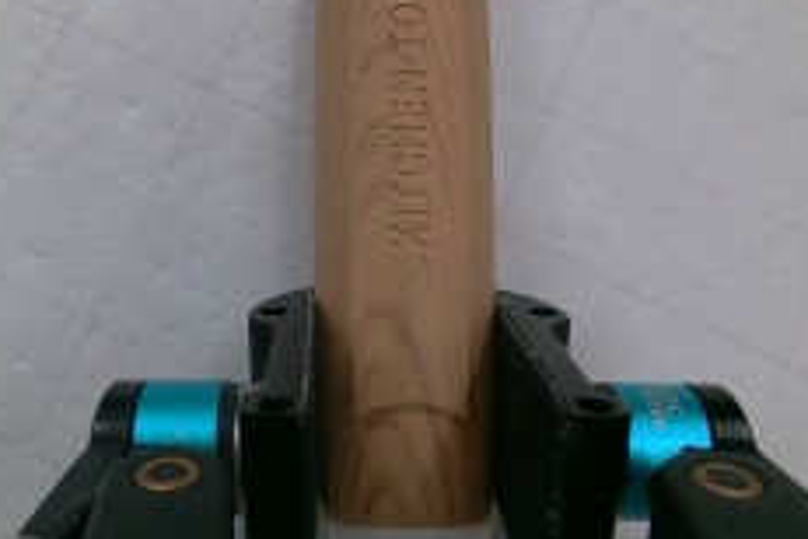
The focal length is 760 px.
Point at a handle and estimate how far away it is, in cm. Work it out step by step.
Location: (404, 274)
Endpoints: (320, 229), (491, 229)
Apparent size = 491 - 320 = 171 px
True size ~ 2.0 cm
Distance = focal length * true size / apparent size = 760 * 2.0 / 171 = 8.9 cm
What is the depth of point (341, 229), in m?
0.09
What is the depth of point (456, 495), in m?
0.08
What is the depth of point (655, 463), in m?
0.07
